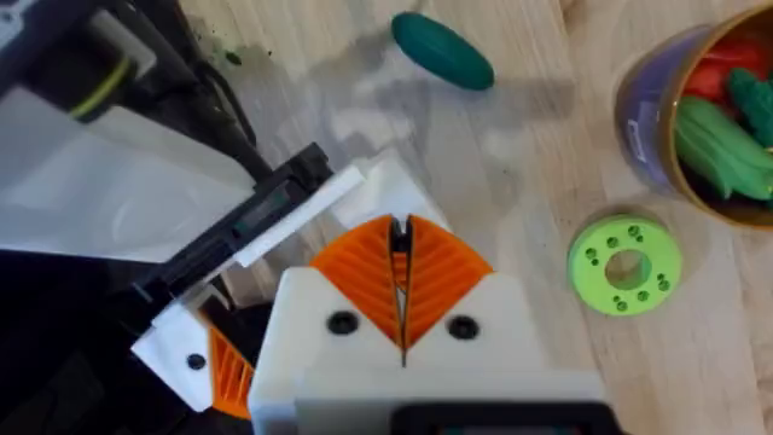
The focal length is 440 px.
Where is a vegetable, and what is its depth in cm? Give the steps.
Location: (441, 51)
Edges: (392, 21), (493, 82)
Size in pixels = √((493 − 392)² + (82 − 21)²) = 118 px
Actual size ≈ 9.0 cm
Depth = focal length × actual size / size in pixels = 440 × 9.0 / 118 = 33.6 cm
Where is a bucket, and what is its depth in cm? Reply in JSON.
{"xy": [693, 115], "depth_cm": 28.2}
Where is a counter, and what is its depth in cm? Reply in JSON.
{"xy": [519, 157], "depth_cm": 37.4}
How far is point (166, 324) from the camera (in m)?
0.232
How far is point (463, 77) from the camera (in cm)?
33.7
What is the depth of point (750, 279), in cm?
38.7
